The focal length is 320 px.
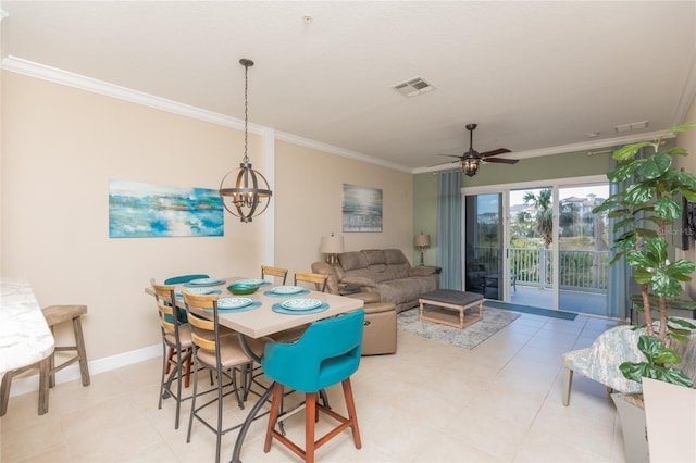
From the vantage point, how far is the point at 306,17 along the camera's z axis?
6.89ft

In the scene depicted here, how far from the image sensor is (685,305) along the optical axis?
87.0 inches

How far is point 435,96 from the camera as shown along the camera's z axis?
330cm

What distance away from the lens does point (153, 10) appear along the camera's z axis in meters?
2.04

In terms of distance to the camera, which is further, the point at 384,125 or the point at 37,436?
the point at 384,125

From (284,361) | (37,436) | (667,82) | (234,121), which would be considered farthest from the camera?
(234,121)

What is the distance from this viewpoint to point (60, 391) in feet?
8.82

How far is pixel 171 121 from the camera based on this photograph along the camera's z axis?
3.52 m

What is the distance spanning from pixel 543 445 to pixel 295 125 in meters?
4.10

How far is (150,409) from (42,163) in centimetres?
229

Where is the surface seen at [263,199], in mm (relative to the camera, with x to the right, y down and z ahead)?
(-1144, -435, 4289)

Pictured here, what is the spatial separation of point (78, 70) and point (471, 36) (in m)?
3.31

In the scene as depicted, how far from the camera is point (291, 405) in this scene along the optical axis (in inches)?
98.9

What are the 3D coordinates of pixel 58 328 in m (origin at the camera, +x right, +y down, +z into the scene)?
(-2.62, 0.88, 2.86)

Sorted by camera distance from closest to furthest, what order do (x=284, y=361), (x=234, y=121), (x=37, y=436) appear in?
(x=284, y=361) → (x=37, y=436) → (x=234, y=121)

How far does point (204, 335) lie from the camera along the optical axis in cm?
227

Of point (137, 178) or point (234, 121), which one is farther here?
point (234, 121)

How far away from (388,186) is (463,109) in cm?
302

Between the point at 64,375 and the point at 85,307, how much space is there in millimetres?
678

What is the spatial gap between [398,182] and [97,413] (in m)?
5.92

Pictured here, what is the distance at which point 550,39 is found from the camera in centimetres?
232

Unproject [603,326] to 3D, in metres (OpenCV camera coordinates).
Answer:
(3.63, 1.36, 4.50)

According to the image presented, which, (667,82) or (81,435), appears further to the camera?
(667,82)
